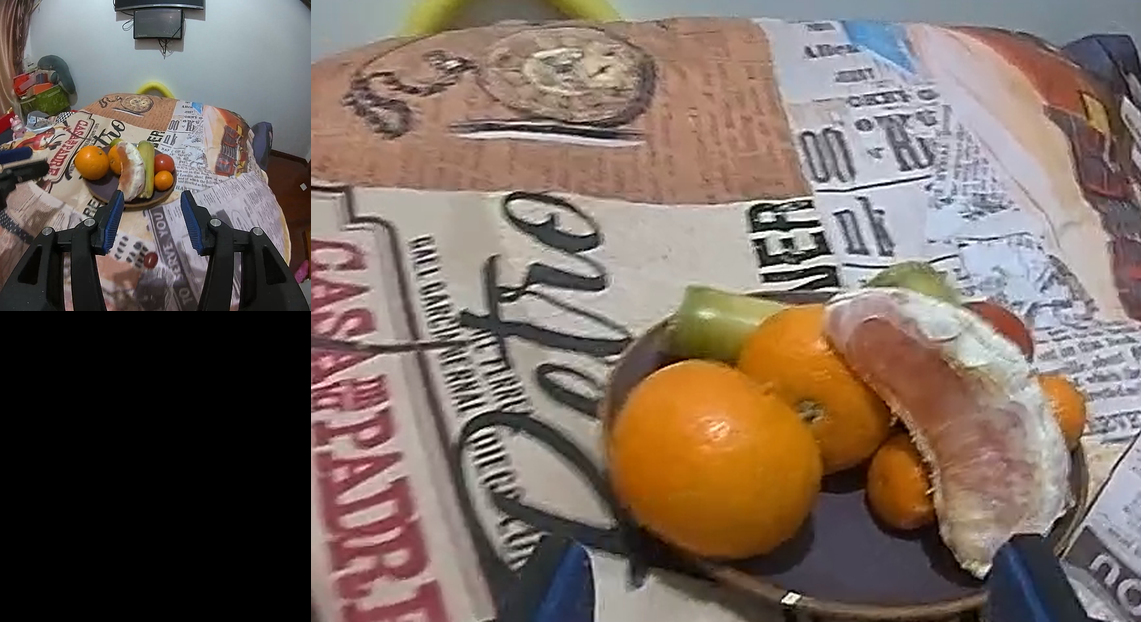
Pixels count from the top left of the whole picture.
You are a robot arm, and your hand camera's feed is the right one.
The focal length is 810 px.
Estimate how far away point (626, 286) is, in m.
0.411
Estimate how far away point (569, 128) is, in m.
0.490
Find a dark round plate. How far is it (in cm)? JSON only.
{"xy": [860, 582], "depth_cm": 26.3}
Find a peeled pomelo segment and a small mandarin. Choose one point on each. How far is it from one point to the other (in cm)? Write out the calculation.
Peeled pomelo segment: pixel (958, 432), depth ≈ 25.9 cm
Small mandarin: pixel (901, 484), depth ≈ 27.8 cm
Gap across the image ≈ 2.6 cm
Depth gap = 27.8 − 25.9 = 1.9 cm
Total distance = √(gap across the image² + depth gap²) = √(2.6² + 1.9²) = 3.2 cm
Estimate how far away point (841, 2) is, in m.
1.339
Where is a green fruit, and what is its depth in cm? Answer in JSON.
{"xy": [717, 323], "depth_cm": 32.0}
